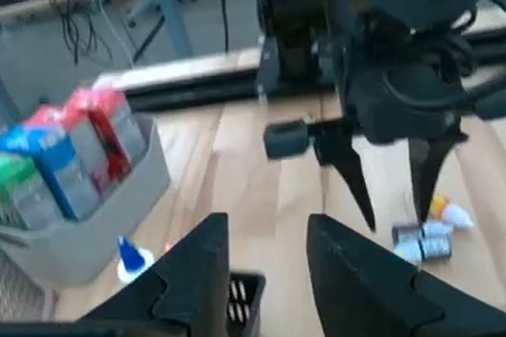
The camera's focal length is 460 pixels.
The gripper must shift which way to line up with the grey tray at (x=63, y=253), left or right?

left

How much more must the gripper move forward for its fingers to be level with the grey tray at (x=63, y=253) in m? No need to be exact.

~0.27 m

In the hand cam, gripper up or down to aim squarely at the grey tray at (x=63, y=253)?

down

